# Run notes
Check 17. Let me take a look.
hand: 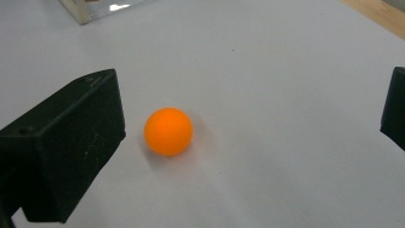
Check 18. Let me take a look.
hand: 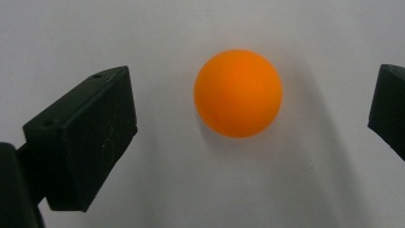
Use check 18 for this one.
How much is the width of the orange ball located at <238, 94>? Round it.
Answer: 4 centimeters
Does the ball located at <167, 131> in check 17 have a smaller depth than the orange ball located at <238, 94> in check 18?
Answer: no
